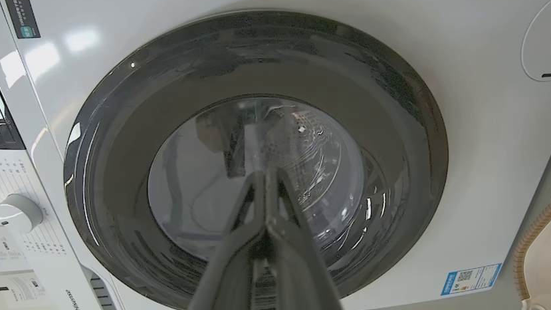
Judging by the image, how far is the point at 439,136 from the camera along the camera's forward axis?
412 millimetres

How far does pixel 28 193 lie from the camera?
426 millimetres

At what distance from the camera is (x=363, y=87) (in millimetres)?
363

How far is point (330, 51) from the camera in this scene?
13.09 inches

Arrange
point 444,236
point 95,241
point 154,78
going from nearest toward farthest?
point 154,78, point 95,241, point 444,236

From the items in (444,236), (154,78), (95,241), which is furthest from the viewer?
(444,236)

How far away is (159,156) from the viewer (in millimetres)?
398

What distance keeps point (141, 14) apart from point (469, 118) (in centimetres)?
43.1

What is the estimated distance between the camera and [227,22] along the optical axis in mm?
303

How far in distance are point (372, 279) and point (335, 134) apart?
257 millimetres

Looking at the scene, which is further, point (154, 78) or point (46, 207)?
point (46, 207)

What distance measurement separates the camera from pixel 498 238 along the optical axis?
0.55 m

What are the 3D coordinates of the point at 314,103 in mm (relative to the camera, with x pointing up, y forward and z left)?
(60, 377, -44)

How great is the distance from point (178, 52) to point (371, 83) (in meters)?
0.21

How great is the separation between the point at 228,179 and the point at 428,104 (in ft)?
0.87

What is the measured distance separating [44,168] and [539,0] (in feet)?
2.08

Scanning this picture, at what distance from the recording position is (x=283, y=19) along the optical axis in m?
0.31

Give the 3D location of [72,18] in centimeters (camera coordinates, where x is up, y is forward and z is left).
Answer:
(14.2, 32.4, 21.1)

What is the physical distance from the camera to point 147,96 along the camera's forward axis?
337mm

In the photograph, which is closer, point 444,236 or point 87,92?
point 87,92

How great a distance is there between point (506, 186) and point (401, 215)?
191 millimetres

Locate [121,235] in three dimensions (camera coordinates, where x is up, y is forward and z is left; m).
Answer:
(-0.107, 0.425, 0.204)
